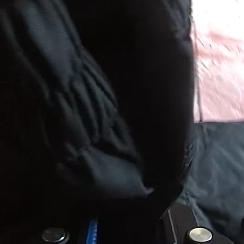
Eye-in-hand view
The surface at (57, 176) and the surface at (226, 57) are 59 cm apart.
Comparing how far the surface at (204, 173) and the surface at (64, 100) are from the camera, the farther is the surface at (204, 173).
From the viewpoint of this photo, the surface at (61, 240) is 8 cm away.
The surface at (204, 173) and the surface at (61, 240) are 24 cm apart.
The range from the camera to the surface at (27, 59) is 8 cm.
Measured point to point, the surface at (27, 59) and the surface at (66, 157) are 3 cm apart.
